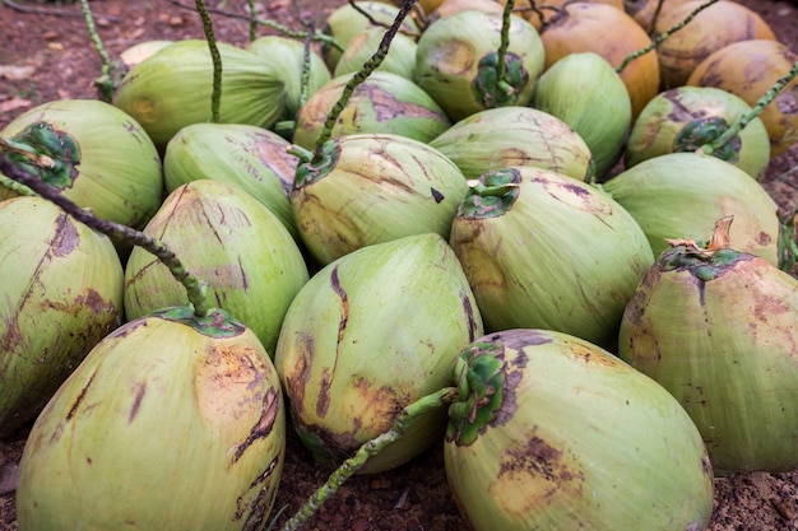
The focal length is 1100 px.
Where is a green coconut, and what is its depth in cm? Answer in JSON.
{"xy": [374, 348], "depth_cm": 91.1}
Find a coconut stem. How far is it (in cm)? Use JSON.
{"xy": [713, 242], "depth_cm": 93.2}
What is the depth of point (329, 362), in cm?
91.4
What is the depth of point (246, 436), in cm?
87.1
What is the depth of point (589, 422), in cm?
83.3
